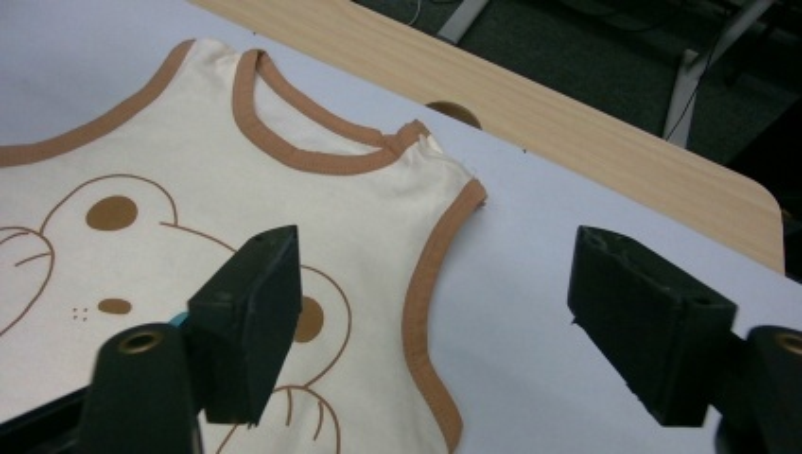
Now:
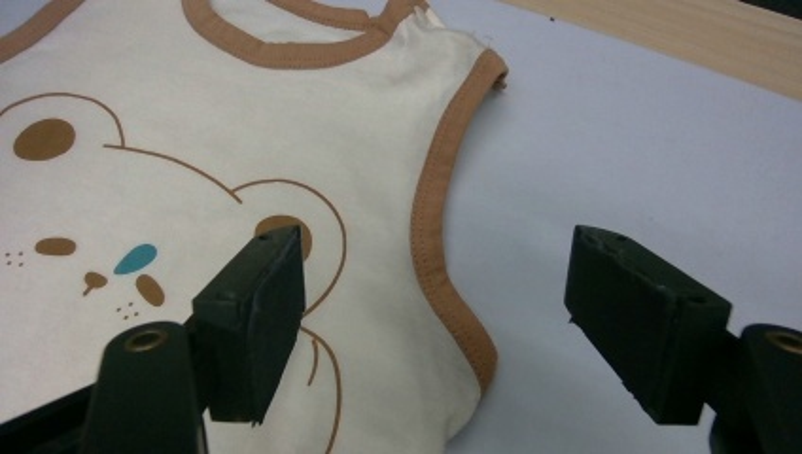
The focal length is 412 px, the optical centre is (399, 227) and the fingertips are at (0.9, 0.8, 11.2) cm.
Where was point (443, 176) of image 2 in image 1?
[431, 276]
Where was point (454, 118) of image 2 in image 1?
[443, 230]
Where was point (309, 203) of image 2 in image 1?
[324, 287]
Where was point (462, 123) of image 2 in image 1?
[449, 235]
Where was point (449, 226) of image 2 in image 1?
[433, 316]
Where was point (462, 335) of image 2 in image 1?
[437, 407]
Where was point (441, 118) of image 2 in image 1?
[433, 228]
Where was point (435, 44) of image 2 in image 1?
[433, 169]
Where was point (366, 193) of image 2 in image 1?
[369, 284]
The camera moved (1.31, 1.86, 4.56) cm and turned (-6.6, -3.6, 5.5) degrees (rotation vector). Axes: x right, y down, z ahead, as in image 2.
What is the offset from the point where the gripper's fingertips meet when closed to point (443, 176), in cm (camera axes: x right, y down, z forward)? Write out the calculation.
In image 1: (431, 276)
Lens distortion: small
Corrected for the turn = (431, 276) rotated by (6.6, 3.6, -5.5) degrees = (459, 224)
Disparity in y = 224 − 176 = 48 px
Pixels from centre = 224 − 227 = -3 px
Depth = (focal length × move down − pixels from centre × move ahead) / disparity = (412 × 1.86 − (-3) × 4.56) / 48 = (766.32 − (-13.68)) / 48 = 780 / 48 = 16.2 cm
Right of the camera = (x − centre x) × depth / focal length = (443 − 399) × 16.2 / 412 = 1.7 cm
Down from the camera = (y − centre y) × depth / focal length = (176 − 227) × 16.2 / 412 = -2.0 cm
From the fingertips = (right, down, depth) − fingertips = (1.7, -2.0, 16.2) − (0.9, 0.8, 11.2) = (0.8, -2.8, 5.0) cm
Would the fingertips close on that exact spot? no
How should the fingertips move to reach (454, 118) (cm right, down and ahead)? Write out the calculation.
In image 1: (443, 230)
Lens distortion: small
Corrected for the turn = (443, 230) rotated by (6.6, 3.6, -5.5) degrees = (468, 177)
Disparity in y = 177 − 118 = 59 px
Pixels from centre = 177 − 227 = -50 px
Depth = (focal length × move down − pixels from centre × move ahead) / disparity = (412 × 1.86 − (-50) × 4.56) / 59 = (766.32 − (-228)) / 59 = 994.32 / 59 = 16.9 cm
Right of the camera = (x − centre x) × depth / focal length = (454 − 399) × 16.9 / 412 = 2.3 cm
Down from the camera = (y − centre y) × depth / focal length = (118 − 227) × 16.9 / 412 = -4.5 cm
From the fingertips = (right, down, depth) − fingertips = (2.3, -4.5, 16.9) − (0.9, 0.8, 11.2) = (1.4, -5.3, 5.7) cm
Would the fingertips close on that exact spot? no
